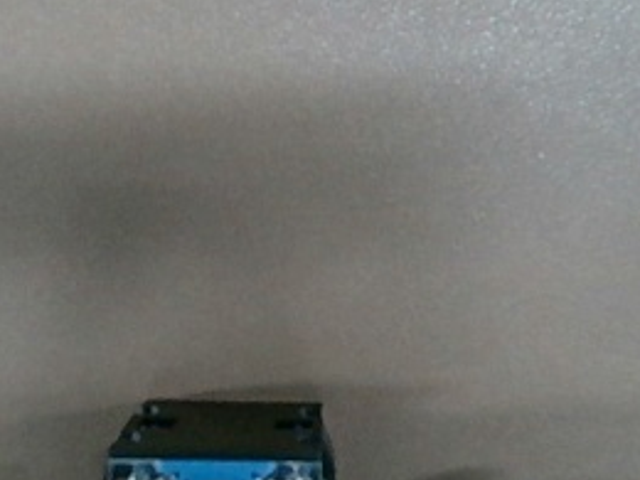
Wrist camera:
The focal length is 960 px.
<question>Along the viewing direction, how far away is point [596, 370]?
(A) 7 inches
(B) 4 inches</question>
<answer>A</answer>
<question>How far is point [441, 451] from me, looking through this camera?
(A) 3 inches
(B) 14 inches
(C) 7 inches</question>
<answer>C</answer>
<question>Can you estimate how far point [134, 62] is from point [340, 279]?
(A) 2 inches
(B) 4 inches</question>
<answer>A</answer>
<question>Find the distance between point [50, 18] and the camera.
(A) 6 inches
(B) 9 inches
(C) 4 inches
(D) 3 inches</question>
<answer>A</answer>
